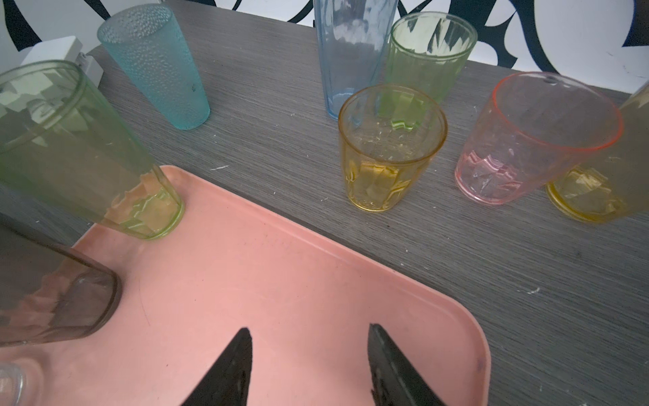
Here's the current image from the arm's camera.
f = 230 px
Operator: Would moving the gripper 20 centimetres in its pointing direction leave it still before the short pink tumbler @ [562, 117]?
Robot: No.
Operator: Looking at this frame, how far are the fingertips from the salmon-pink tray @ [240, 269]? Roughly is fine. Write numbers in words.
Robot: Fifteen centimetres.
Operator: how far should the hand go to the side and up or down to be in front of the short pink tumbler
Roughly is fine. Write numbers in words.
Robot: Right: twenty-two centimetres / up: six centimetres.
